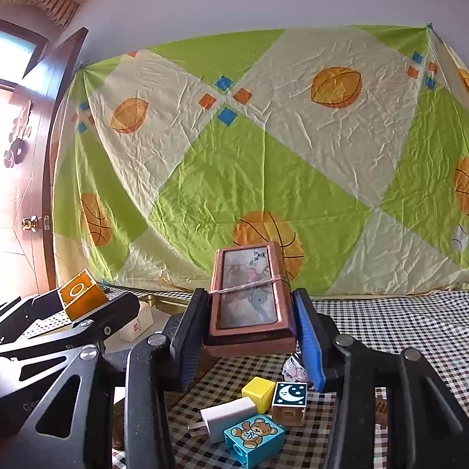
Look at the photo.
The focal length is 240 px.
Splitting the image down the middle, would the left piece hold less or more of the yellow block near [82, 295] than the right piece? more
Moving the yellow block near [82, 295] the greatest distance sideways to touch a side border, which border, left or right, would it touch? right
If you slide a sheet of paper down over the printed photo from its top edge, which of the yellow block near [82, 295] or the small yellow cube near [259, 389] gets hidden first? the yellow block
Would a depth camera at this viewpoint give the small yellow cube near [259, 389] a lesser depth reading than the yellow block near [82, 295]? no
